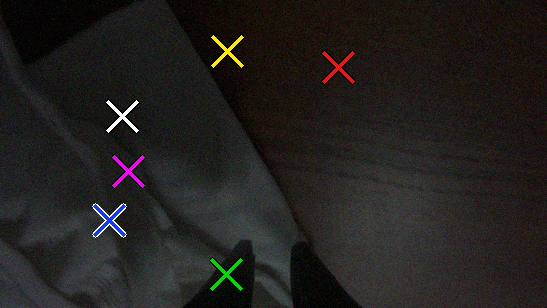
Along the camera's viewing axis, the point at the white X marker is 13.2 cm out.
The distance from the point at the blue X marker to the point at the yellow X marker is 10.3 cm.
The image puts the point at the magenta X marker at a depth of 13.9 cm.
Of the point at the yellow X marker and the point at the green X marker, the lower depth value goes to the point at the green X marker.
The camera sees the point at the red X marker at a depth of 12.3 cm.
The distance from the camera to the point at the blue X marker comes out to 14.0 cm.
